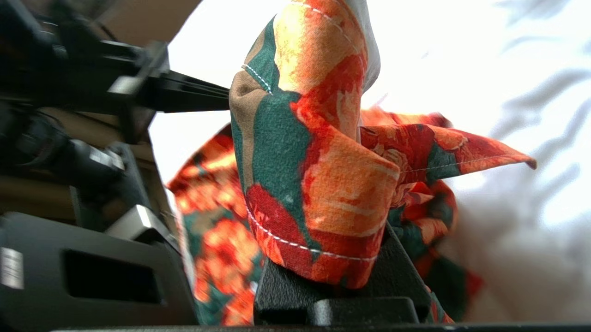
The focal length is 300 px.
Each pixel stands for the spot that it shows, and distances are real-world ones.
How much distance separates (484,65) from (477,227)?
0.177 meters

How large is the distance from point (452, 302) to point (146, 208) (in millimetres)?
522

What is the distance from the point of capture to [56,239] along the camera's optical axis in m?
0.329

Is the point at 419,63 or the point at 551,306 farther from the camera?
the point at 419,63

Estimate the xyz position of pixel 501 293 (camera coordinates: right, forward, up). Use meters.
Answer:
(0.185, 0.264, -0.115)

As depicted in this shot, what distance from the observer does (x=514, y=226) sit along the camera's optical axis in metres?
0.269

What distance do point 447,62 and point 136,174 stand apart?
59.5 centimetres

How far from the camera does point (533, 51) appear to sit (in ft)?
0.983

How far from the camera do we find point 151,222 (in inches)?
21.35

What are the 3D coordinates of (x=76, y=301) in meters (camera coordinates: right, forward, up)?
(-0.222, 0.296, -0.137)

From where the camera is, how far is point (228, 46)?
59.3 centimetres

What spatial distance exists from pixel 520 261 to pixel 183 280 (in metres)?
0.457

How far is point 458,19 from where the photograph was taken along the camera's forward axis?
0.354 m

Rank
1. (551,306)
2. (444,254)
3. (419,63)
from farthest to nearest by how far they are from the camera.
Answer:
(419,63), (444,254), (551,306)

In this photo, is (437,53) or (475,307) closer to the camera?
(475,307)

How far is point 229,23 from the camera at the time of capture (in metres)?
0.613

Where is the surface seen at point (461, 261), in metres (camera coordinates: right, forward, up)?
(0.162, 0.287, -0.093)

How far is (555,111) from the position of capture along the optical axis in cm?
27.6

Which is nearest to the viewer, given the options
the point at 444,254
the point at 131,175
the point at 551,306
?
the point at 551,306

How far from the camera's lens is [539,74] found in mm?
291

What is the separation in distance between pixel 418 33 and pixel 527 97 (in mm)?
154

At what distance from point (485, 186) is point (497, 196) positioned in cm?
1.4
